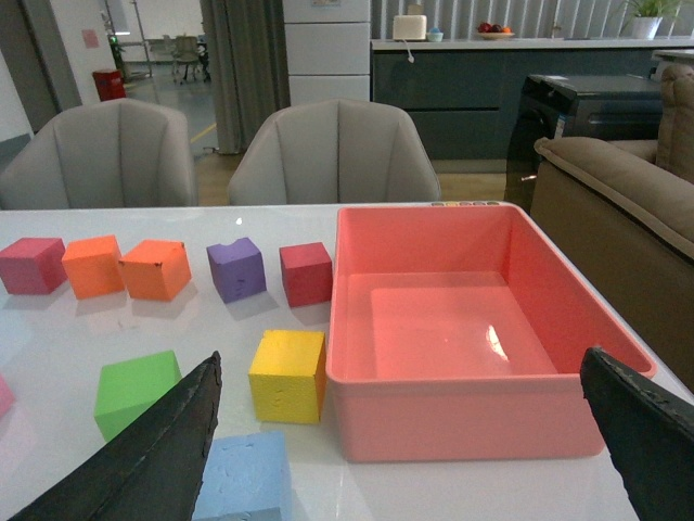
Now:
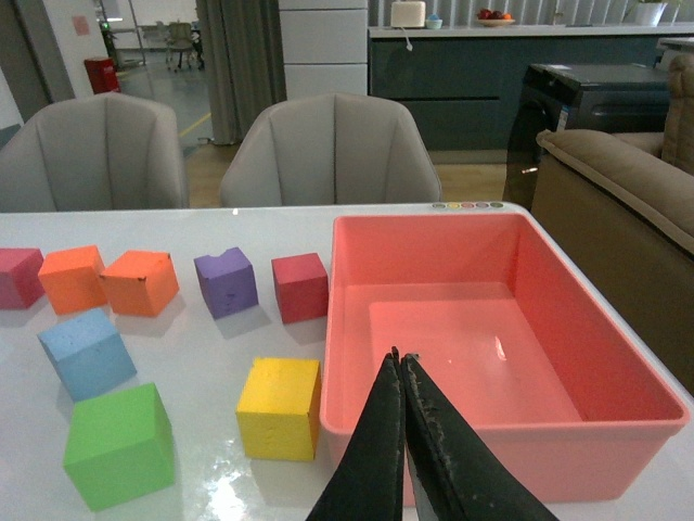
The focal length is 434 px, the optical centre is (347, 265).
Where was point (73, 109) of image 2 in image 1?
[88, 113]
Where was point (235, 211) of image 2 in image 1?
[243, 208]
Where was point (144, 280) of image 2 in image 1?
[160, 265]
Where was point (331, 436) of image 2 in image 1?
[336, 387]
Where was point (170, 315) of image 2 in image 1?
[184, 300]
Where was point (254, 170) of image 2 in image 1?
[261, 171]
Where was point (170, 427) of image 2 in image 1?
hidden
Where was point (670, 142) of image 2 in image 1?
[664, 149]
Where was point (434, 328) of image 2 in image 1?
[431, 311]
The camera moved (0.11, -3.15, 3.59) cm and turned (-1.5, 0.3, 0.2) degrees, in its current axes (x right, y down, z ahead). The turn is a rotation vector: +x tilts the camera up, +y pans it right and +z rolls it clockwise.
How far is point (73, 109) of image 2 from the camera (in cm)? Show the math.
In image 1: (88, 113)
Lens distortion: small
Corrected for the turn = (88, 113) rotated by (1.5, -0.3, -0.2) degrees = (82, 101)
Disparity in x = 82 - 73 = 9 px, too small to triangulate
Depth by eye ~ 96.8 cm
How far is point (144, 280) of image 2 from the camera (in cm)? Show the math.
In image 1: (160, 265)
Lens distortion: small
Corrected for the turn = (160, 265) rotated by (1.5, -0.3, -0.2) degrees = (157, 254)
Disparity in y = 254 - 280 = -26 px
Pixels from centre = 254 - 265 = -11 px
Depth = (focal length * move down - pixels from centre * move ahead) / disparity = (434 * (-3.15) - (-11) * 3.59) / (-26) = (-1367.1 - (-39.49)) / (-26) = -1327.61 / (-26) = 51.1 cm
